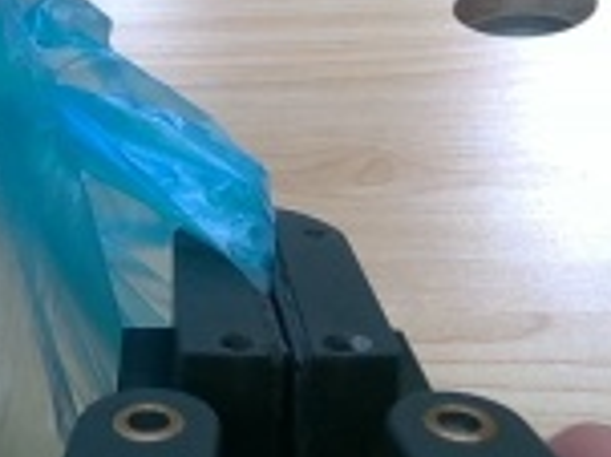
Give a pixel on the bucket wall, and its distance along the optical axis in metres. Not visible.
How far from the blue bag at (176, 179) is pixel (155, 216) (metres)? 0.006 metres.
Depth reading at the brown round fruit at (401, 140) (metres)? Brown round fruit not found.
